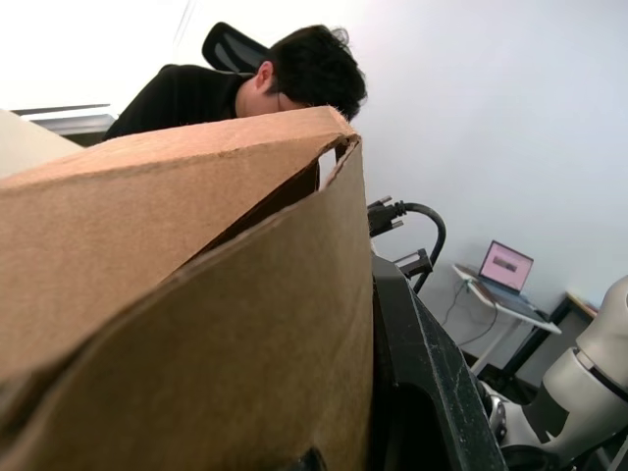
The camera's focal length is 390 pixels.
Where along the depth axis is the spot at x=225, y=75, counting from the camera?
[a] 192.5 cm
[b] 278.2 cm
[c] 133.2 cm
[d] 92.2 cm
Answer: d
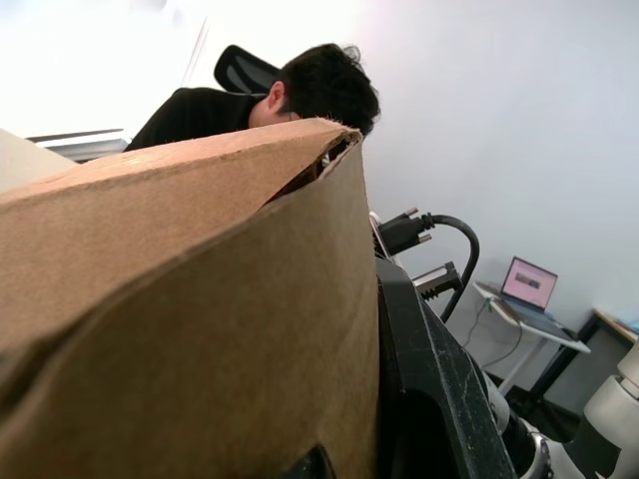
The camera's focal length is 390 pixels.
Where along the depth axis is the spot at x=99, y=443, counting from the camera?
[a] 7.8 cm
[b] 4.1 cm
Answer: b
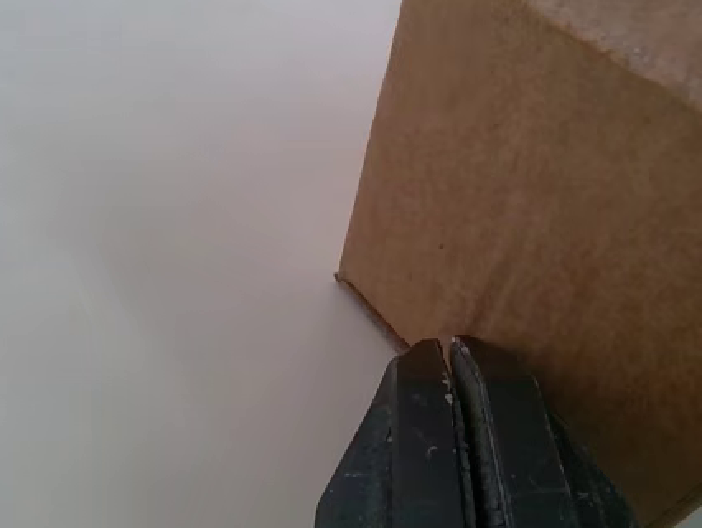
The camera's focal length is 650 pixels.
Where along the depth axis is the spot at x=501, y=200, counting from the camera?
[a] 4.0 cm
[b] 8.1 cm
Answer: b
